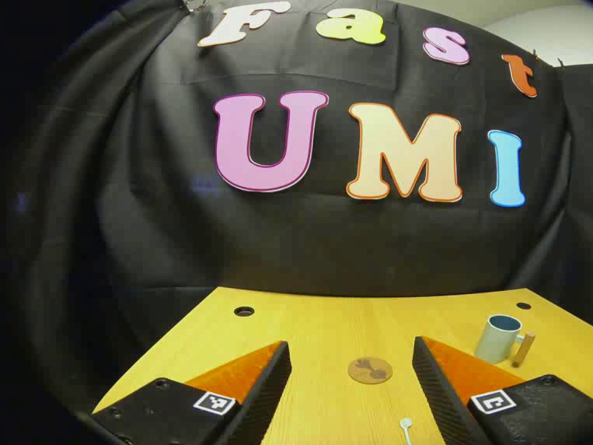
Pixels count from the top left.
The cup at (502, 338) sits 26.5 centimetres from the camera.
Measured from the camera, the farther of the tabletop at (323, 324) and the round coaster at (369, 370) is the tabletop.
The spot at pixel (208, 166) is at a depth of 62.7 centimetres.
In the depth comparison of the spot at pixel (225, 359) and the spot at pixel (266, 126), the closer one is the spot at pixel (225, 359).
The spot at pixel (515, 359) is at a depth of 24.2 centimetres.
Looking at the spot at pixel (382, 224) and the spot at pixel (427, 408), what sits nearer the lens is the spot at pixel (427, 408).
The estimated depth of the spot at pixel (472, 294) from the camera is 60.0 centimetres.
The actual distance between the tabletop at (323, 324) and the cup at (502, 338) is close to 37.5 centimetres.
